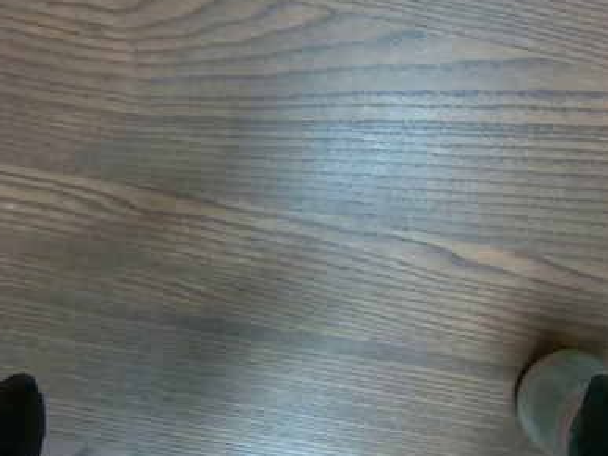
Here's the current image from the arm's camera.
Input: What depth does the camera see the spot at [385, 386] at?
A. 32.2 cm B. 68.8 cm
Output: A. 32.2 cm
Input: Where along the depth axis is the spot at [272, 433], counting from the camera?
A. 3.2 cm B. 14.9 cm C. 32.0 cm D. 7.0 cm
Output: C. 32.0 cm
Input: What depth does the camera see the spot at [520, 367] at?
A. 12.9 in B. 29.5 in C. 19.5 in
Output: A. 12.9 in
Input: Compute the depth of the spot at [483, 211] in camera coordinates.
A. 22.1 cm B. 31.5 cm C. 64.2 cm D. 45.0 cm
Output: B. 31.5 cm
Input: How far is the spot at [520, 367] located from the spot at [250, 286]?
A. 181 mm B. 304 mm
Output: A. 181 mm
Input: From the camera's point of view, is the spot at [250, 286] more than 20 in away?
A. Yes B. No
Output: B. No
